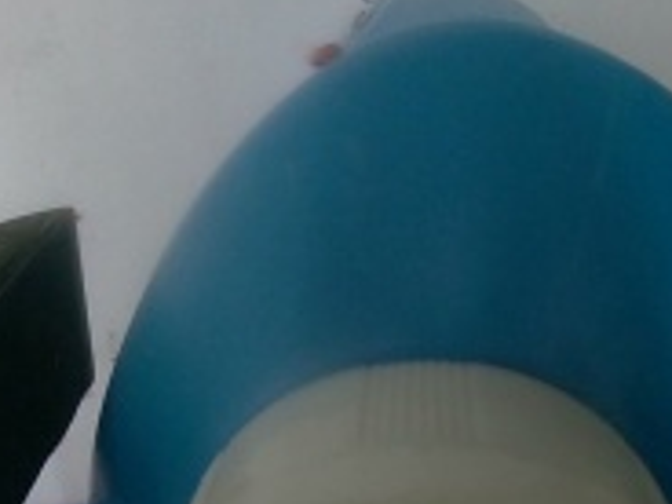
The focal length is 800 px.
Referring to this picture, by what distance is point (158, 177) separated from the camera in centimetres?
23.2

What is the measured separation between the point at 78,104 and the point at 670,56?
168mm

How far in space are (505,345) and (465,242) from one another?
0.40 inches

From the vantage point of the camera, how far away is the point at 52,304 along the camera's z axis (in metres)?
0.090

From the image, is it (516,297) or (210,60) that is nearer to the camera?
(516,297)

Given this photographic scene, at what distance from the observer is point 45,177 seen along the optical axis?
0.766 ft

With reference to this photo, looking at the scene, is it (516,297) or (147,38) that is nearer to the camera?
(516,297)

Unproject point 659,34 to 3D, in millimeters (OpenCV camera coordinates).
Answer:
(90, -61, 215)

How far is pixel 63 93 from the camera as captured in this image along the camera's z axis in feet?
0.741

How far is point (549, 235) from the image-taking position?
7.4 cm

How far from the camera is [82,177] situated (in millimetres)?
233

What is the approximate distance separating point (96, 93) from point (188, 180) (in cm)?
3.6

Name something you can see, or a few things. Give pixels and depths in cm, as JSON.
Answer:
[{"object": "bottle", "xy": [465, 210], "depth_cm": 7.3}]

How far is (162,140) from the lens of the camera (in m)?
0.229

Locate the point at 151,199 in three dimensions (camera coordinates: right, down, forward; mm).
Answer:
(-54, -16, 235)

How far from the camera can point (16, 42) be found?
0.727 feet

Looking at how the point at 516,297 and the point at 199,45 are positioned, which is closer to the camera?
the point at 516,297
